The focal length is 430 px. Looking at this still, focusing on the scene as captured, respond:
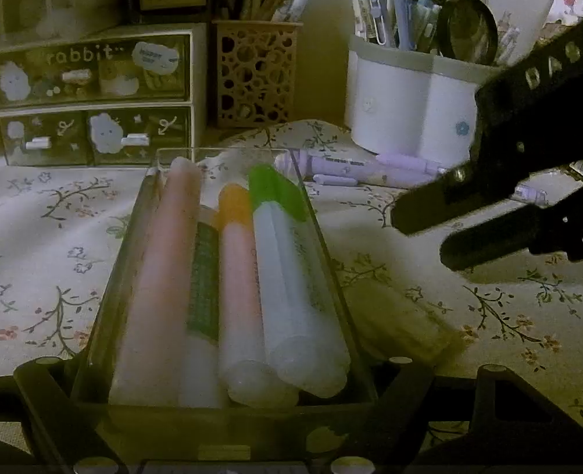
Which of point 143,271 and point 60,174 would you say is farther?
point 60,174

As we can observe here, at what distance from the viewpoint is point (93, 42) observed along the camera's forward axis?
9.54 inches

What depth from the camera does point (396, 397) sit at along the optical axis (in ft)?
0.26

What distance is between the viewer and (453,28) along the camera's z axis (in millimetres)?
295

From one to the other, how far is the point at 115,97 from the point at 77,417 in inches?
9.84

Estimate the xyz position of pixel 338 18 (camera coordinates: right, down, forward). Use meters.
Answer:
(0.054, -0.219, 0.398)

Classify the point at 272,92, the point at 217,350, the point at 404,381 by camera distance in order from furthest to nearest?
the point at 272,92 > the point at 217,350 > the point at 404,381

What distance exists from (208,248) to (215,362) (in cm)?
5.3

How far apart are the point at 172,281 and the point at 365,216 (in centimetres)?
16.5

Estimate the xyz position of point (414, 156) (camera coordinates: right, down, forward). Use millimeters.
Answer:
(101, -65, 339)

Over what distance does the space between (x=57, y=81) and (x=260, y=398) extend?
0.26 meters

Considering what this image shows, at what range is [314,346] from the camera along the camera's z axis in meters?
0.11

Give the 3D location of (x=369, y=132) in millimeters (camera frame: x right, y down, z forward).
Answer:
(64, -84, 342)

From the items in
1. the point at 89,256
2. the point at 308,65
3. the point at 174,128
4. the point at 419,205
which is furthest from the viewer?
the point at 308,65

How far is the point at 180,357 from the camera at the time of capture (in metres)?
0.11

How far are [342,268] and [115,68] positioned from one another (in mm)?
192

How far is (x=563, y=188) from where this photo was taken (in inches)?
13.41

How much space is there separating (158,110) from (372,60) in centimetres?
16.7

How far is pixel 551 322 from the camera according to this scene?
0.19 meters

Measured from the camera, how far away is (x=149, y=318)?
11.2cm

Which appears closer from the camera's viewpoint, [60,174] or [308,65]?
[60,174]

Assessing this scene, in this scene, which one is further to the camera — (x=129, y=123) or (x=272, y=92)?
(x=272, y=92)

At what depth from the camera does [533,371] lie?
0.16 m
